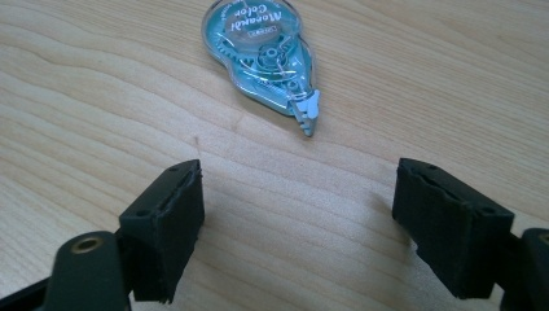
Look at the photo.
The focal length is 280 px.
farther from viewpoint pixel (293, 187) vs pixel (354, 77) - Pixel (354, 77).
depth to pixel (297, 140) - 12.3 cm.
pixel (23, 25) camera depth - 16.1 cm.
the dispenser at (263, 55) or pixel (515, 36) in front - The dispenser at (263, 55).
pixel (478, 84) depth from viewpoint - 14.0 cm.
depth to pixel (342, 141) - 12.3 cm.
